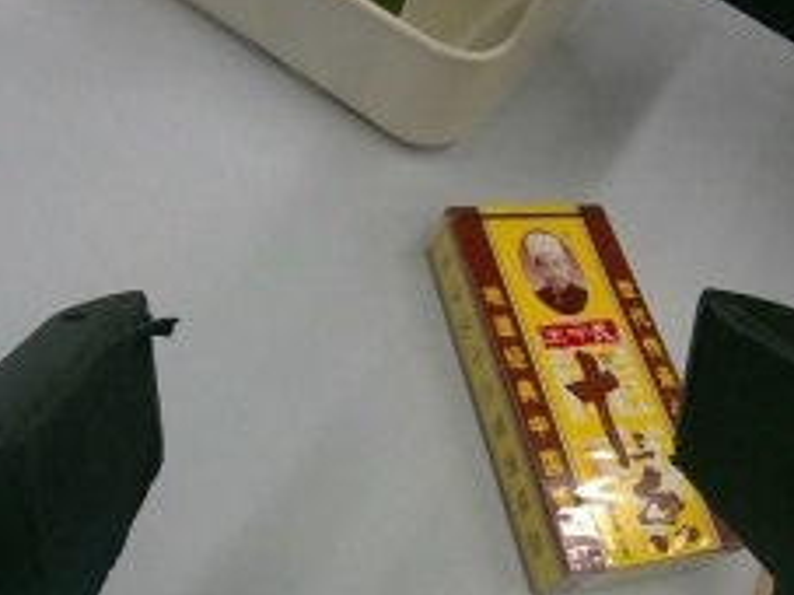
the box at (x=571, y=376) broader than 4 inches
No
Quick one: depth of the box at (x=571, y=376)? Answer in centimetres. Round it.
22 centimetres
